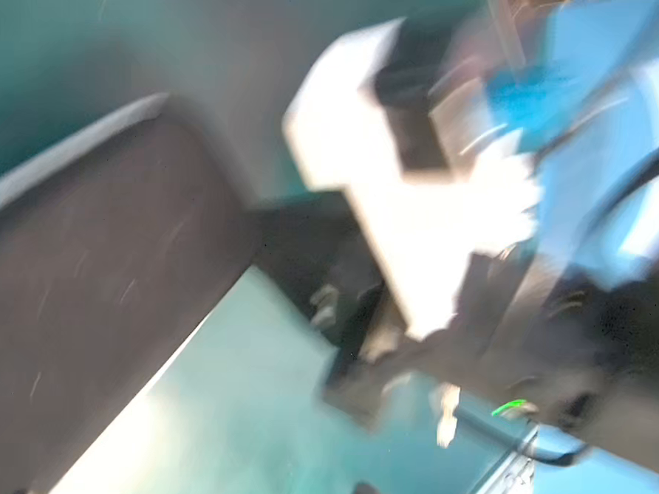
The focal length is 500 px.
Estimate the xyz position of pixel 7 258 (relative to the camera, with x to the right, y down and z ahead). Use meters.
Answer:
(-0.096, 0.004, 0.131)

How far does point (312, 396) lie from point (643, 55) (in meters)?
0.567

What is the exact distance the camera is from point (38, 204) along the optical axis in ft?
0.458

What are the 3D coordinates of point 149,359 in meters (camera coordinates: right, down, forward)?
(-0.065, 0.038, 0.171)

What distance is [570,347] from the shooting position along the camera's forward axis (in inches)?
7.90

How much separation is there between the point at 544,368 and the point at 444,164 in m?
0.093

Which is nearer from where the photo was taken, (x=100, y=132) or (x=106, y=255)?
(x=106, y=255)

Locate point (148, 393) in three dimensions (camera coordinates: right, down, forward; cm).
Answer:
(-8.8, 6.7, 23.2)

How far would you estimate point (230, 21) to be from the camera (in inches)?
9.34

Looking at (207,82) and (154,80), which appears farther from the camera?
(207,82)

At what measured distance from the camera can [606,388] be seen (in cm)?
19.3

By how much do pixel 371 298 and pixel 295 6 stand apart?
166mm

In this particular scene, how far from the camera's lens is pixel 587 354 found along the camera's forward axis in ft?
0.653

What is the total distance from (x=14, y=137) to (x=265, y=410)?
212mm

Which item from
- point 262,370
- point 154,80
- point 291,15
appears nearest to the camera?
point 154,80

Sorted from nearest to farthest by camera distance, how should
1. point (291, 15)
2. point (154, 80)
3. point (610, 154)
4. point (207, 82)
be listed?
point (154, 80) < point (207, 82) < point (291, 15) < point (610, 154)

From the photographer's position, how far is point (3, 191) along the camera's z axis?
0.517ft

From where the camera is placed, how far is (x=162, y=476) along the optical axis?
24.7 centimetres

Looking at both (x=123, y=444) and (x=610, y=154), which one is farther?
(x=610, y=154)

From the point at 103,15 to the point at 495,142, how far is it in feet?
0.490

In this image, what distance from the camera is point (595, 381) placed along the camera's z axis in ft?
0.641

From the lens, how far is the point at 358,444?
1.342 ft

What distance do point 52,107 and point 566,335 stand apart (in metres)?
0.201
